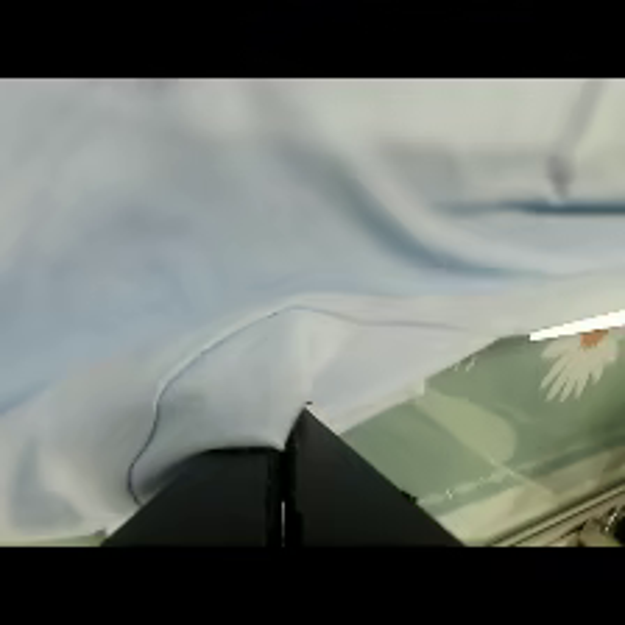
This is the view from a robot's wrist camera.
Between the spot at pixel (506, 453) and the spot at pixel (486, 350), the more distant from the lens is the spot at pixel (506, 453).
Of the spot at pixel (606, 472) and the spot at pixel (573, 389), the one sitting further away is the spot at pixel (606, 472).
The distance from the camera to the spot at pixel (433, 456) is forty-one centimetres.
